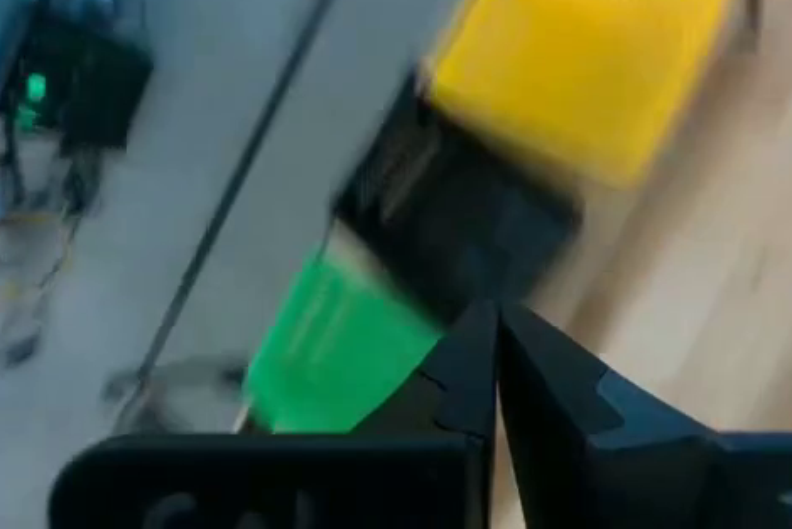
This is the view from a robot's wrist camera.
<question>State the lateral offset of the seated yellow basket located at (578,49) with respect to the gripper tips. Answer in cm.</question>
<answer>It comes to 7.3 centimetres to the right.</answer>
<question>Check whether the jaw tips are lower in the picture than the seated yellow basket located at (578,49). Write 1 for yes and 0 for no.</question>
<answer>1.</answer>
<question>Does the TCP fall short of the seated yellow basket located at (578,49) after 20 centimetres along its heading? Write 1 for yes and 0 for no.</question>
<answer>1</answer>
